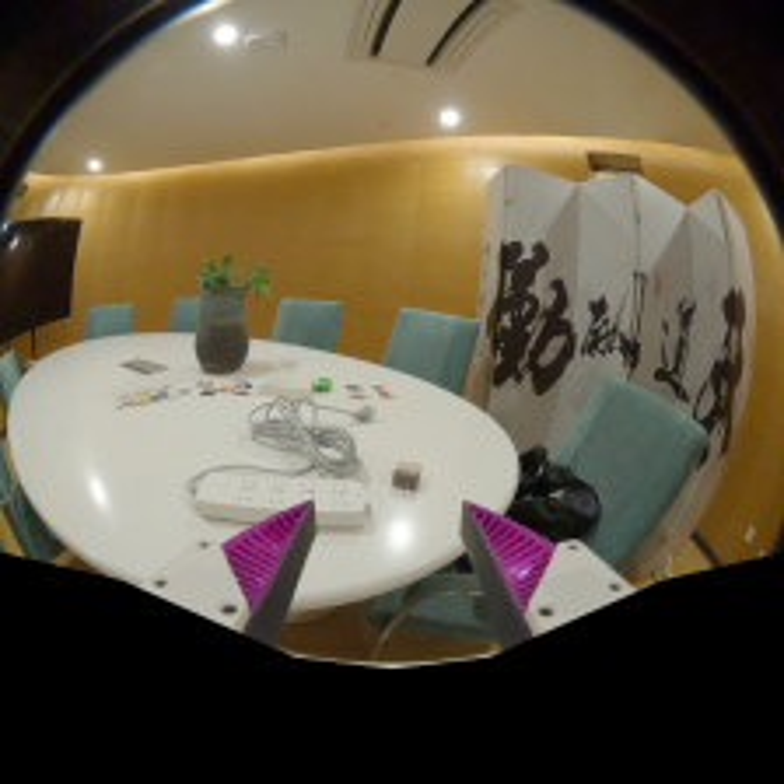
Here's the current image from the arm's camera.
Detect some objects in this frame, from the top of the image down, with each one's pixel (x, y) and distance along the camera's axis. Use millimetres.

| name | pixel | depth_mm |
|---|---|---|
| green plant | [211, 278] | 784 |
| teal chair | [183, 316] | 1789 |
| teal chair | [302, 323] | 1864 |
| dark gray vase | [222, 337] | 853 |
| teal chair | [435, 348] | 1435 |
| teal chair | [638, 453] | 494 |
| small brown box | [404, 474] | 454 |
| white power strip | [222, 495] | 329 |
| black bag | [558, 505] | 535 |

